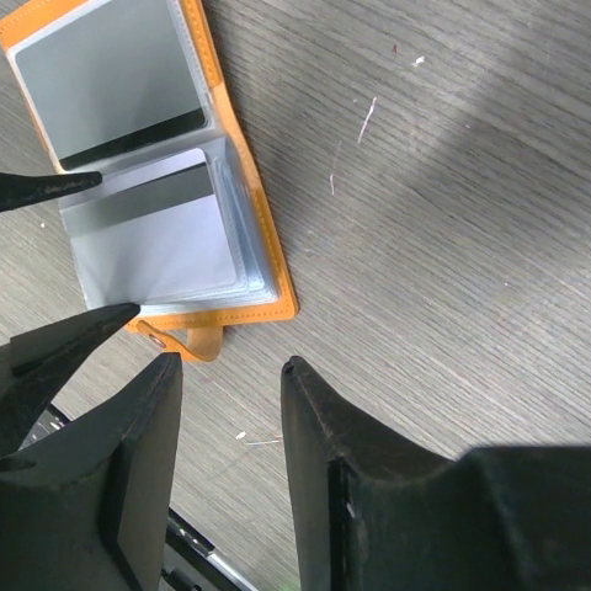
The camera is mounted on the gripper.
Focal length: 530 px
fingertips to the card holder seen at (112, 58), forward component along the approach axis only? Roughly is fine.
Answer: 13cm
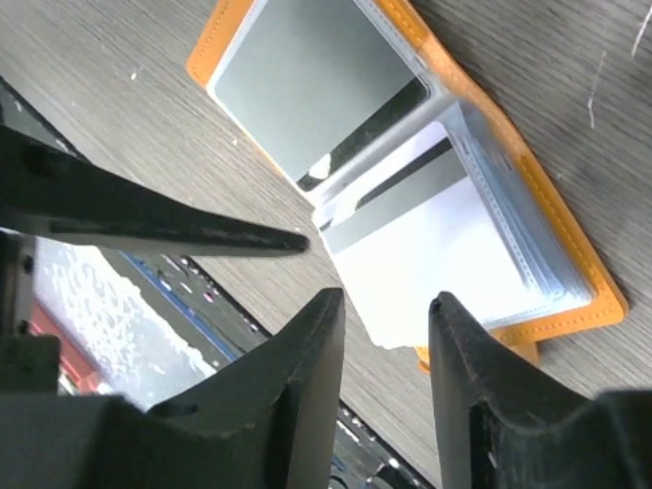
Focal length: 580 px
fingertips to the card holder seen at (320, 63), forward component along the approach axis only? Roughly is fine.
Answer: 8cm
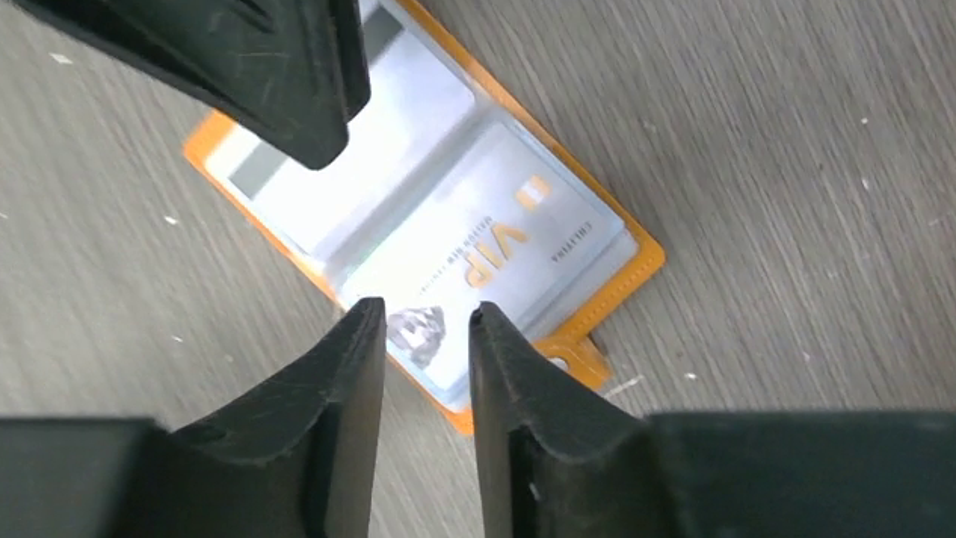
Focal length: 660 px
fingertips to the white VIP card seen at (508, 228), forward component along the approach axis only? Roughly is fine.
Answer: 7cm
